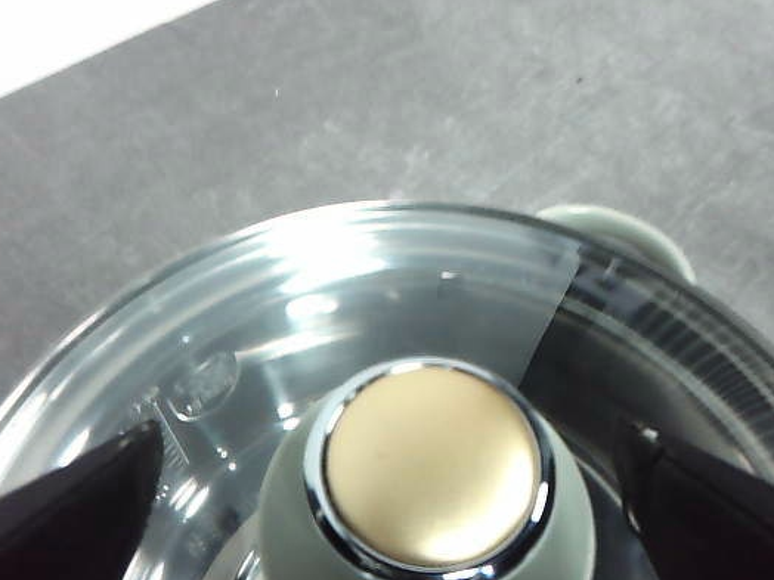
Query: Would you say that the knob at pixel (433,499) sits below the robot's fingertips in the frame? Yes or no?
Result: yes
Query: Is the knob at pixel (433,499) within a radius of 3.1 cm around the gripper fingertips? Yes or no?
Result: yes
